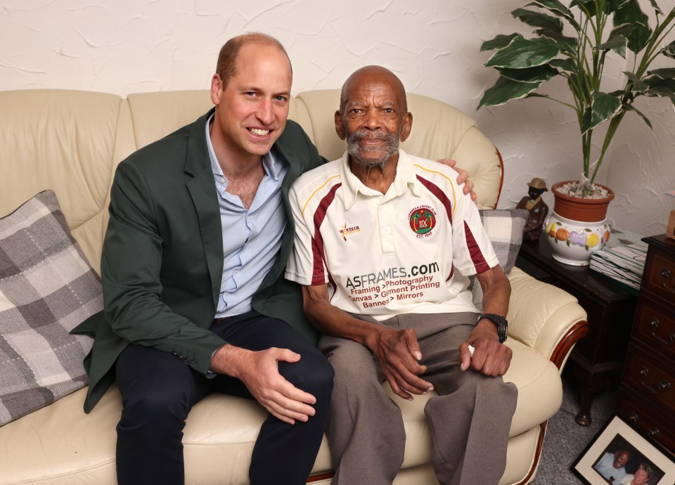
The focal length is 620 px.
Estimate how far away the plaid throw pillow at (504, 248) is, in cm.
203.9
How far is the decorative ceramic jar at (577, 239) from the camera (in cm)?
224.8
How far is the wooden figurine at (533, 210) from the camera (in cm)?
244.1
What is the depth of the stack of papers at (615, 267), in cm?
213.9
